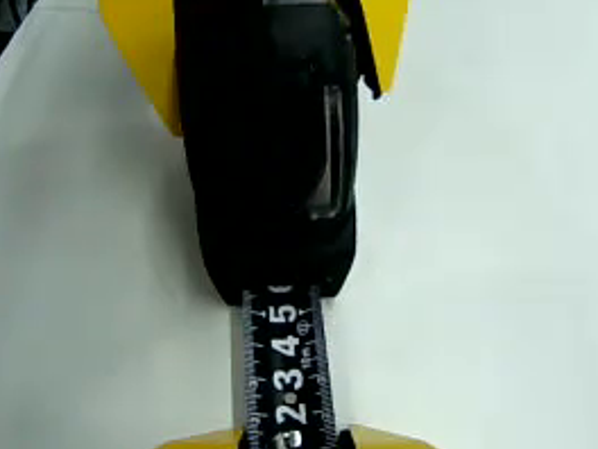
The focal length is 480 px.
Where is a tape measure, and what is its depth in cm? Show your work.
Location: (286, 352)
Edge pixels: (244, 393), (328, 389)
Span in the image = sqrt((328 - 244)**2 + (393 - 389)**2) = 84 px
Actual span ~ 2.3 cm
Distance = focal length * actual span / span in the image = 480 * 2.3 / 84 = 13.1 cm
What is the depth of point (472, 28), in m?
0.246
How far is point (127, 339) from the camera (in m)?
0.143
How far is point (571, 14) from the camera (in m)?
0.265
